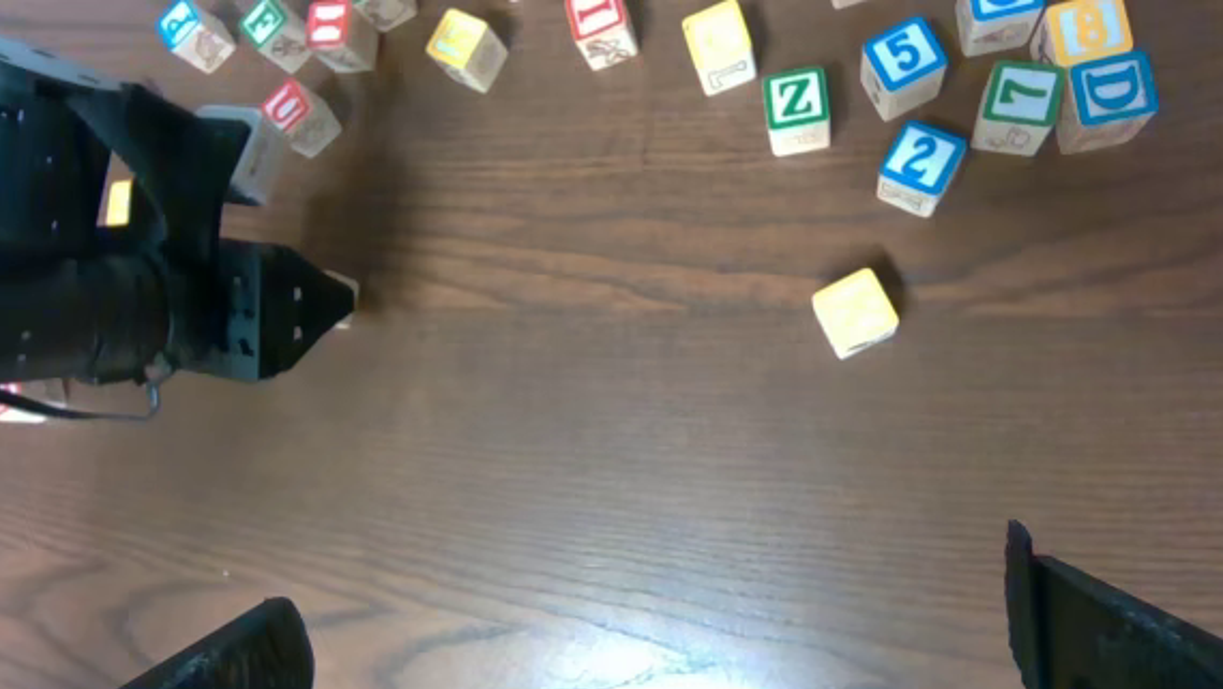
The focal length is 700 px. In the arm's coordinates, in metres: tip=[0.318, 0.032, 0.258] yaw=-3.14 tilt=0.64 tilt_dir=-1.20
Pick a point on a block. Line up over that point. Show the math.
Block: at (927, 153)
Going straight down, the gripper lands at: (777, 538)
Error right in the image ≈ 0.077 m
Error up in the image ≈ 0.179 m
Image right, in the arm's axes = (cos(yaw), sin(yaw)) = (cos(-3.14), sin(-3.14)) = (-1.000, -0.002)
Image up, in the arm's axes = (-sin(yaw), cos(yaw)) = (0.002, -1.000)
Move = error right × image right + error up × image up = 0.077 × (-1.000, -0.002) + 0.179 × (0.002, -1.000) = (-0.077, -0.179) m
Goal = tip + move = (0.318, 0.032) + (-0.077, -0.179) = (0.241, -0.147) m
Distance to move = √((-0.077)² + (-0.179)²) = 0.195 m
Lined up before the move (within 0.02 m)? 0.195 ≥ 0.02, so no
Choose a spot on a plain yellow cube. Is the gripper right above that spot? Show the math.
Plain yellow cube: at (855, 312)
Going straight down, the gripper lands at: (777, 538)
Error right in the image ≈ 0.041 m
Error up in the image ≈ 0.106 m
Image right, in the arm's axes = (cos(yaw), sin(yaw)) = (cos(-3.14), sin(-3.14)) = (-1.000, -0.002)
Image up, in the arm's axes = (-sin(yaw), cos(yaw)) = (0.002, -1.000)
Move = error right × image right + error up × image up = 0.041 × (-1.000, -0.002) + 0.106 × (0.002, -1.000) = (-0.041, -0.106) m
Goal = tip + move = (0.318, 0.032) + (-0.041, -0.106) = (0.277, -0.074) m
Distance to move = √((-0.041)² + (-0.106)²) = 0.114 m
Lined up (within 0.02 m)? 0.114 ≥ 0.02, so no
